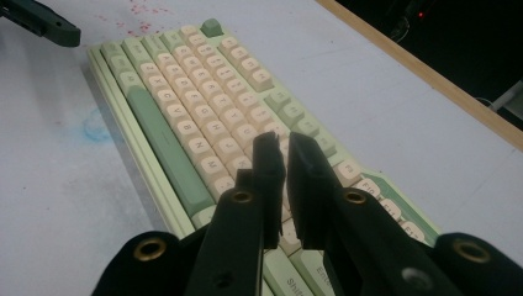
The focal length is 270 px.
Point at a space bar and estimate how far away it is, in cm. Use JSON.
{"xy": [180, 172], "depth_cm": 17.7}
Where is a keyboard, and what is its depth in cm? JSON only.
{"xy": [195, 95], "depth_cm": 22.2}
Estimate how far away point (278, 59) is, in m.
0.338
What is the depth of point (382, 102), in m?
0.326
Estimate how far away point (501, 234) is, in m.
0.236
